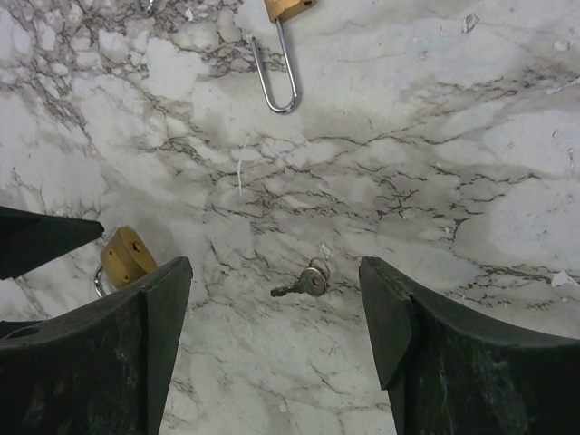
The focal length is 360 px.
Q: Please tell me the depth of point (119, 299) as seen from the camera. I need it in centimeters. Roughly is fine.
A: 10 centimeters
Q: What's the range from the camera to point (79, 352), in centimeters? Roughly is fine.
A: 7 centimeters
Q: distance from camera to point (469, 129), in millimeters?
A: 181 millimeters
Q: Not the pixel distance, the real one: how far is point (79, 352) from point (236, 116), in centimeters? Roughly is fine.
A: 20 centimeters
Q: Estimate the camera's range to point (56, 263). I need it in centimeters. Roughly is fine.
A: 37 centimeters
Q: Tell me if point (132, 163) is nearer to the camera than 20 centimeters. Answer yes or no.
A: no
